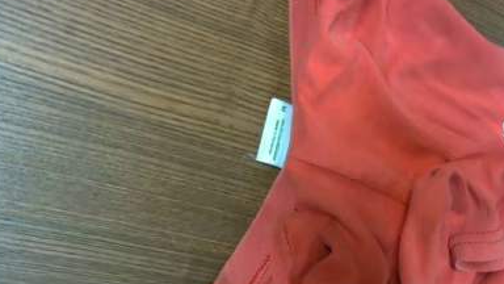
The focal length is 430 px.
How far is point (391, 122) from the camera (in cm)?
23.2
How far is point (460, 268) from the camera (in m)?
0.23
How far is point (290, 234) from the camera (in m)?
0.21
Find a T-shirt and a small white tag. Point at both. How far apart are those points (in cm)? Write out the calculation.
T-shirt: at (474, 208), depth ~ 23.8 cm
Small white tag: at (272, 153), depth ~ 21.6 cm
Gap across the image ~ 11.6 cm
Depth gap = 23.8 - 21.6 = 2.2 cm
Total distance = sqrt(gap across the image**2 + depth gap**2) = sqrt(11.6**2 + 2.2**2) = 11.8 cm
